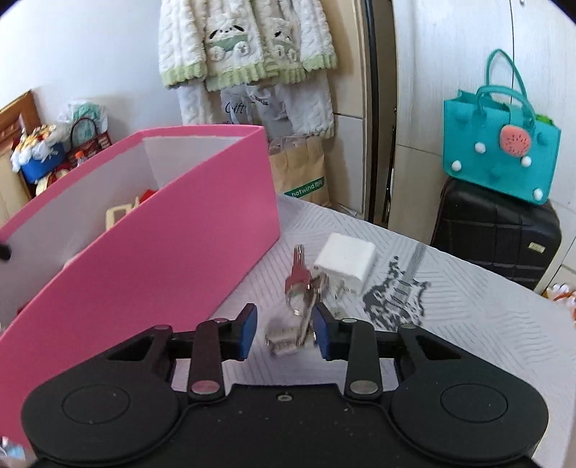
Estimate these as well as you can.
Q1. Does the spot at pixel (185, 318) appear closer to the camera than the spot at pixel (68, 229) in this picture?
A1. yes

Q2. I want to know how far the spot at pixel (265, 177) is from the camera.
A2. The camera is separated from the spot at pixel (265, 177) by 21 centimetres.

Q3. distance camera the spot at pixel (190, 276)
A3. The range from the camera to the spot at pixel (190, 276) is 17 centimetres.

